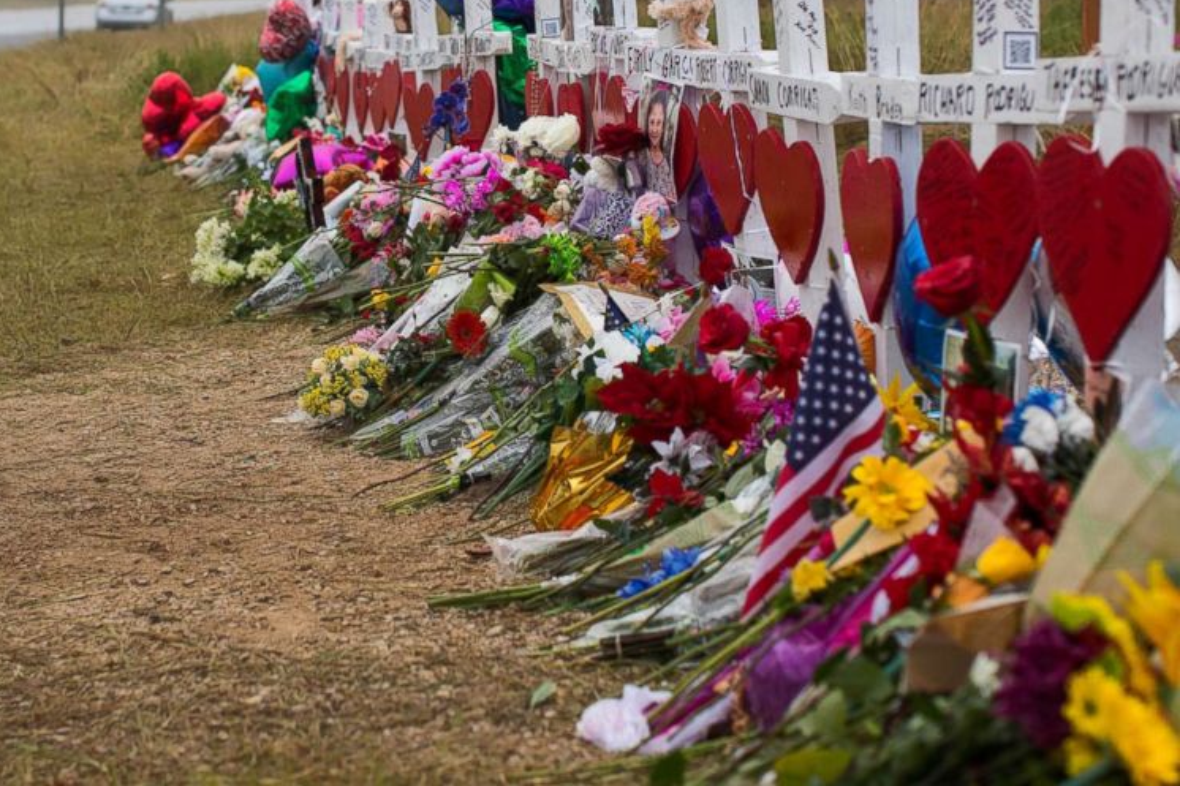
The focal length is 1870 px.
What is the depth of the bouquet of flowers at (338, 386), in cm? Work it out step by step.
Edge pixels: (300, 388), (387, 388)
Actual size ≈ 23.8 cm
Apparent size = 387 − 300 = 87 px
Depth = focal length × actual size / apparent size = 1870 × 23.8 / 87 = 511.6 cm
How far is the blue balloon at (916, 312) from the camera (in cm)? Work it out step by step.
Edge pixels: (906, 228), (940, 389)
Actual size ≈ 31.4 cm
Apparent size = √((940 − 906)² + (389 − 228)²) = 165 px
Depth = focal length × actual size / apparent size = 1870 × 31.4 / 165 = 355.9 cm
